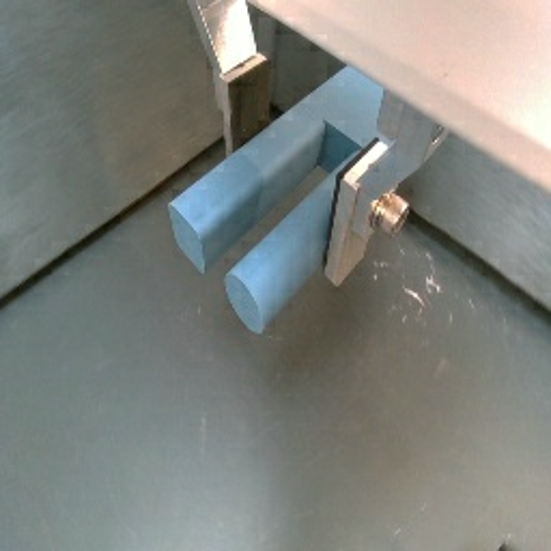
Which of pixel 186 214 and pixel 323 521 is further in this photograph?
pixel 323 521

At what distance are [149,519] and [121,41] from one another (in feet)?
0.757

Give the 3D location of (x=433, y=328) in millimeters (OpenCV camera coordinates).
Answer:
(98, 23, 200)

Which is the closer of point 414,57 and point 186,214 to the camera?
point 414,57

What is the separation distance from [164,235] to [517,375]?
228 millimetres

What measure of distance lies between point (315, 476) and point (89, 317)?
0.152 meters

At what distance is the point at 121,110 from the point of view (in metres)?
0.239

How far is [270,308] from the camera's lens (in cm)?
12.3

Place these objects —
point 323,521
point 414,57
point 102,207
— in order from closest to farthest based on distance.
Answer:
point 414,57
point 323,521
point 102,207

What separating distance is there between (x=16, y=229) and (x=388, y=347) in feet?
0.772

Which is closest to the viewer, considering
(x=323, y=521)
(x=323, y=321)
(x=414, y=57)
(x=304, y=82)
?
(x=414, y=57)

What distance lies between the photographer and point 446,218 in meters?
0.222

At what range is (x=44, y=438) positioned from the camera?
0.174m

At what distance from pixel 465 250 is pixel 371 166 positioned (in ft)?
0.481

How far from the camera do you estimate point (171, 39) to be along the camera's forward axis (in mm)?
254

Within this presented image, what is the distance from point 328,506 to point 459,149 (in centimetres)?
18.5

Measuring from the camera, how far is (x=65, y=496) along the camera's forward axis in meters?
0.161

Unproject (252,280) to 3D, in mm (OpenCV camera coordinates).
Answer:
(-6, 1, 121)

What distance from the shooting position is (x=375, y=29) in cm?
6.5

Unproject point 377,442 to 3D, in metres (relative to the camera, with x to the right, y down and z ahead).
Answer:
(0.055, 0.063, 0.170)

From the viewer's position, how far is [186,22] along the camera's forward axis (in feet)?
0.852

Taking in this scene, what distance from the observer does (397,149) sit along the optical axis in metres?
0.101

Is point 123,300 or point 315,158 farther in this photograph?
point 123,300
